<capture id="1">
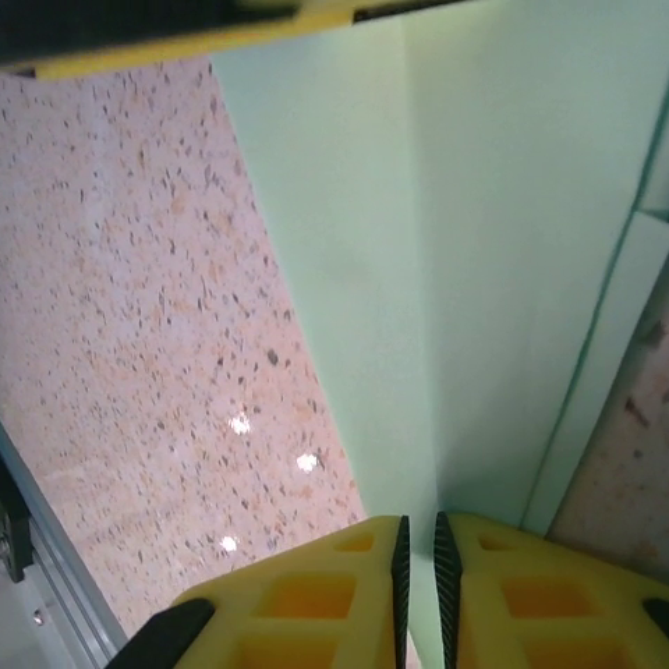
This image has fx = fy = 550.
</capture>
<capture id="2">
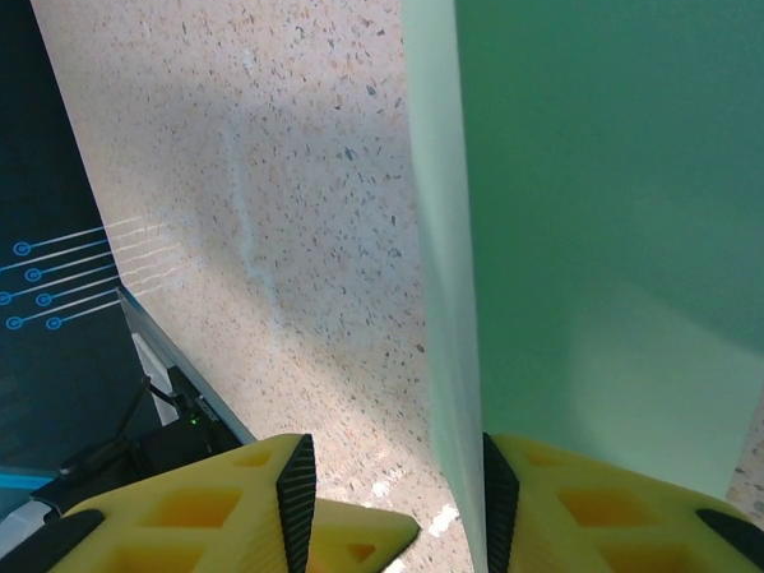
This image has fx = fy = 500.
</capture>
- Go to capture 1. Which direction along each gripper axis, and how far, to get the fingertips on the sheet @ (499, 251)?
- 0.010 m to the right, 0.050 m up, 0.003 m forward
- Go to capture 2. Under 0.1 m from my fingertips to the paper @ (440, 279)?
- yes
